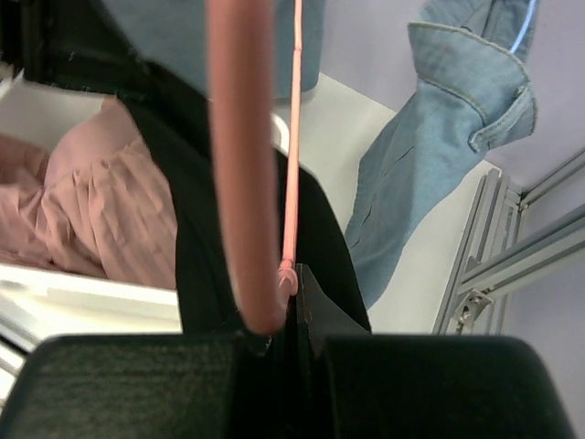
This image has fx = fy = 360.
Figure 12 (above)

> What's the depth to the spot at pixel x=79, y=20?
21.9 cm
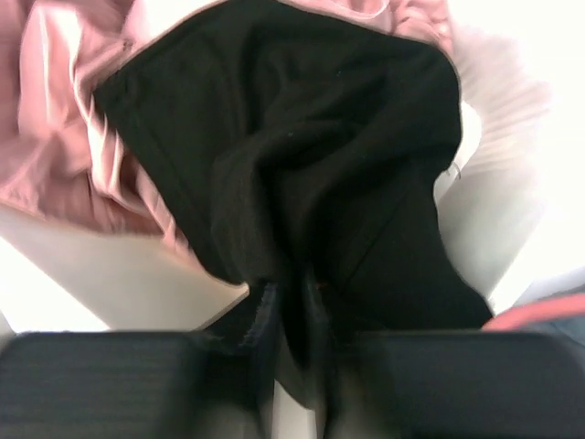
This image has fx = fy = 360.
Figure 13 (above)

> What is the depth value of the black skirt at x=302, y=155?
15.9 cm
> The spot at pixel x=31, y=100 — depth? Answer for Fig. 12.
44.5 cm
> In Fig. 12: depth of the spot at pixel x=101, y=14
22.2 cm
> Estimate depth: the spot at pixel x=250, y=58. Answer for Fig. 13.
18.6 cm
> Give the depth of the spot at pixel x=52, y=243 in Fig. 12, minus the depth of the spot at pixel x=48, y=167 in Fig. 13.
14.2 cm
